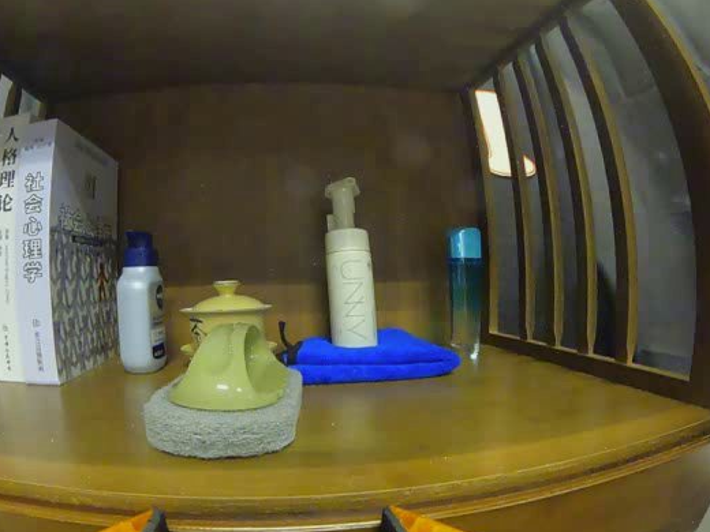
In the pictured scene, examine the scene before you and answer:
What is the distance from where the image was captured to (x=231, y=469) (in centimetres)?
16.0

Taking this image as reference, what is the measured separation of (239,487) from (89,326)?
29.2 cm

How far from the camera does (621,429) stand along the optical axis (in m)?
0.197

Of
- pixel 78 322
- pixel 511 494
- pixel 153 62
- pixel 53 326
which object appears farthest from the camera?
pixel 153 62

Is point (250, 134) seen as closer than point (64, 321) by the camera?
No

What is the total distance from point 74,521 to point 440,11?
480 millimetres

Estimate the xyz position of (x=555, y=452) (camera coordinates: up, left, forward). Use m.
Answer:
(-0.092, -0.098, 0.176)

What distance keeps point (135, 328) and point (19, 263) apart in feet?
0.384

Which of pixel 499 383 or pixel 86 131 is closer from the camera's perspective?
pixel 499 383

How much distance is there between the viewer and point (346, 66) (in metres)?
0.466

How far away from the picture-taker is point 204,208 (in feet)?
1.576

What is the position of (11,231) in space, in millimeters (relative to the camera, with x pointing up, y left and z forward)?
(44, 269, 282)

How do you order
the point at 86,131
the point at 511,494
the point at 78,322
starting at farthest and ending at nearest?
1. the point at 86,131
2. the point at 78,322
3. the point at 511,494

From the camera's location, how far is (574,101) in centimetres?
33.4

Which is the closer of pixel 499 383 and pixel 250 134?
pixel 499 383

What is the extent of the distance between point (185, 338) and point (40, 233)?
0.220 meters

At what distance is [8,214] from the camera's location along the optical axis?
0.282 metres

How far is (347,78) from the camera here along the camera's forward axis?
0.501m

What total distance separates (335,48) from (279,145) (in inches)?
5.86

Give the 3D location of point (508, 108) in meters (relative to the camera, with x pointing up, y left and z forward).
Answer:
(0.199, -0.172, 0.439)

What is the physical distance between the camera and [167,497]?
0.129 meters

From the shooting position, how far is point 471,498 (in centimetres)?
14.7

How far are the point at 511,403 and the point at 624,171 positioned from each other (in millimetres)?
213
